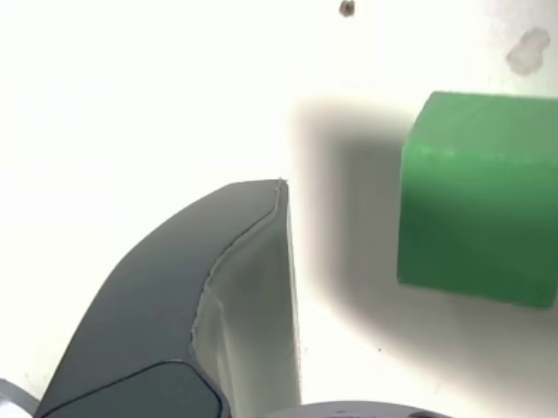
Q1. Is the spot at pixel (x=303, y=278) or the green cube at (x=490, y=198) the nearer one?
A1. green cube at (x=490, y=198)

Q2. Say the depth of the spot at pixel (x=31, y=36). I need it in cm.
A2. 20.9

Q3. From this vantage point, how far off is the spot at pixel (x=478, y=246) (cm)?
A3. 13.0

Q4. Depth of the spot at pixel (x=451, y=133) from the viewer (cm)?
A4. 13.1

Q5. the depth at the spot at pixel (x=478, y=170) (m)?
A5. 0.122

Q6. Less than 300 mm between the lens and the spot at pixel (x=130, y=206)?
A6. yes

